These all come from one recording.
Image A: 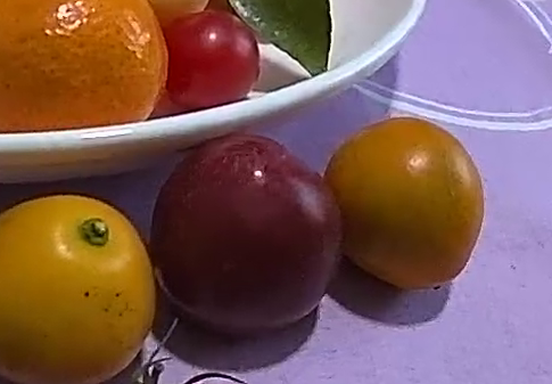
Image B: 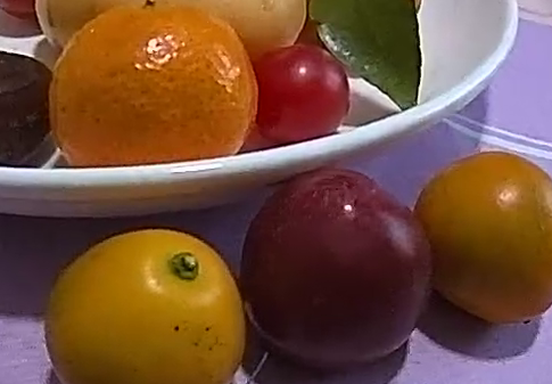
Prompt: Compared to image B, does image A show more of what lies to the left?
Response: no

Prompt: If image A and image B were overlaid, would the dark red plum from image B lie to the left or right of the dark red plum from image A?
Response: right

